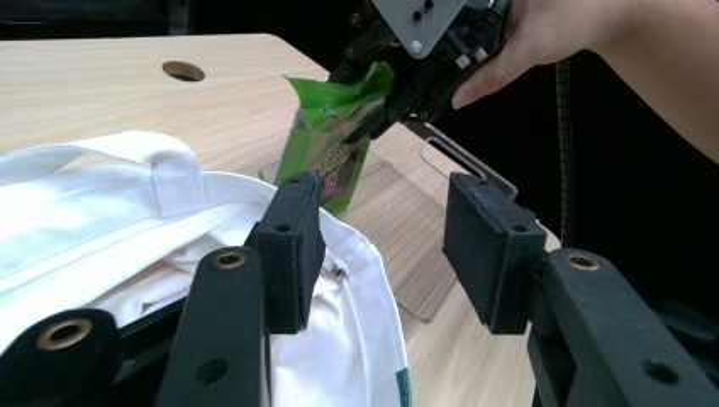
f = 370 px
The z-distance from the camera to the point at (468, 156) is 42.9 centimeters.
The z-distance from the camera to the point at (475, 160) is 42.8 centimeters.
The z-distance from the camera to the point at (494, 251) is 8.1 centimeters.
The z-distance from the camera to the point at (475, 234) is 9.2 centimeters.
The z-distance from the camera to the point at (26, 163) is 17.8 centimeters.
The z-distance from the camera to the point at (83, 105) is 34.8 centimeters.
